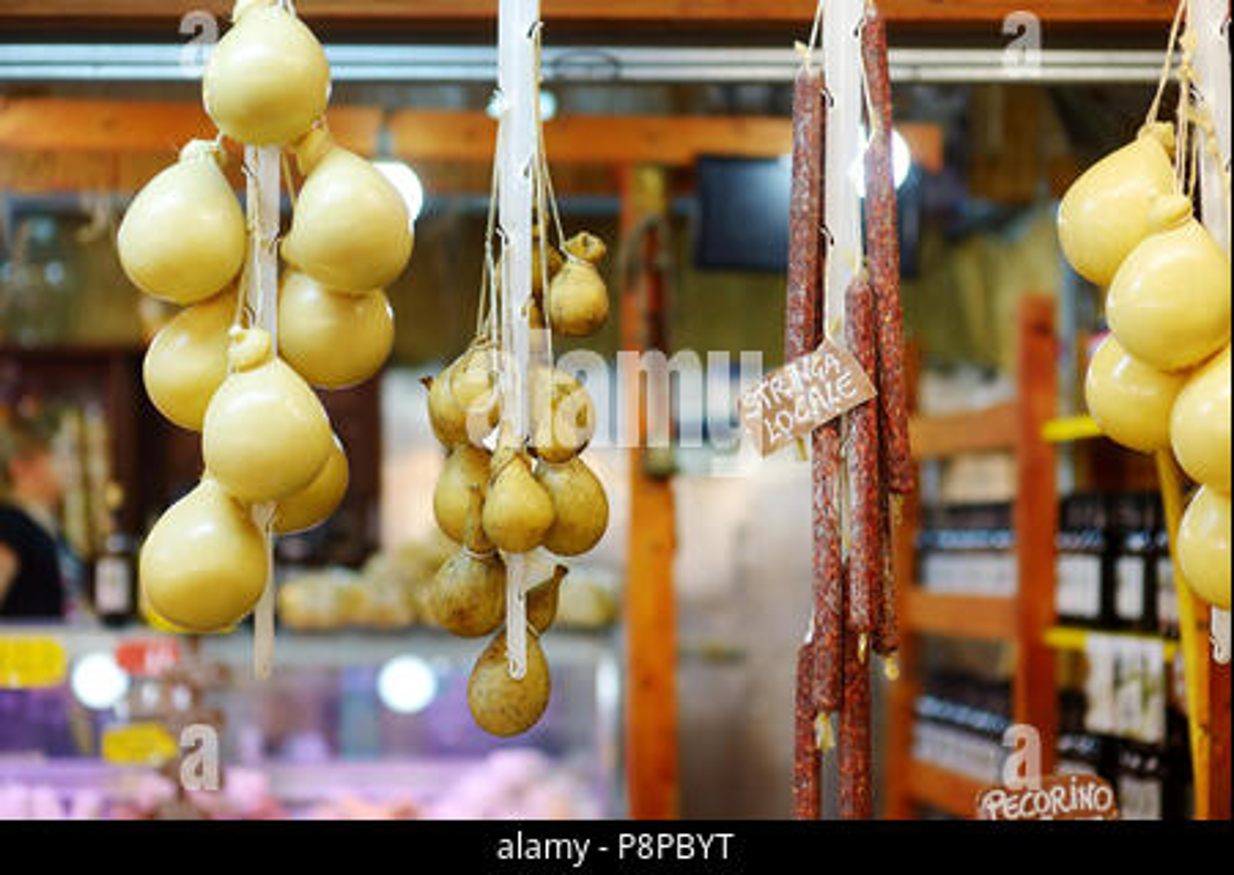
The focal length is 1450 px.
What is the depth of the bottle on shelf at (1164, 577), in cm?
361.2
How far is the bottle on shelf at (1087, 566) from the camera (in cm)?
405.5
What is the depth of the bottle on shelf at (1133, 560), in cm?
377.9
